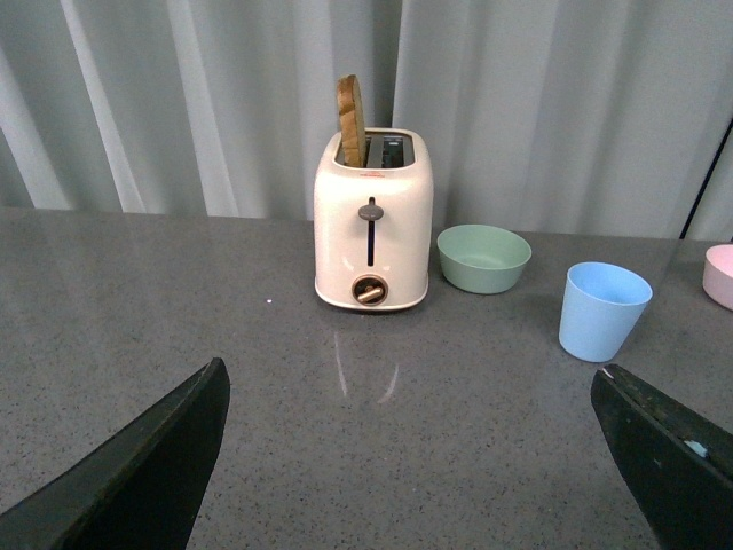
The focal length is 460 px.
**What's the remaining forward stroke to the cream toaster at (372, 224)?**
34.7 cm

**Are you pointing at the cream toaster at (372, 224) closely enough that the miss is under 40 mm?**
No

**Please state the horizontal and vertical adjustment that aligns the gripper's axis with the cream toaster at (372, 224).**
Left 0.2 cm, down 10.9 cm

